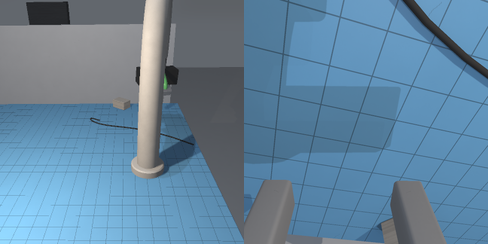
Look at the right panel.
The surface at (286,178) lies at roughly 7.8 inches from the camera.
From the lens, the surface at (285,195) is about 3.0 inches away.
The surface at (382,105) is at a depth of 6.5 inches.
From the look of it, the surface at (374,186) is 8.5 inches from the camera.
A string stretched from the surface at (382,105) to the surface at (374,186) would measure 3.7 inches.
The image puts the surface at (429,59) at a depth of 5.9 inches.
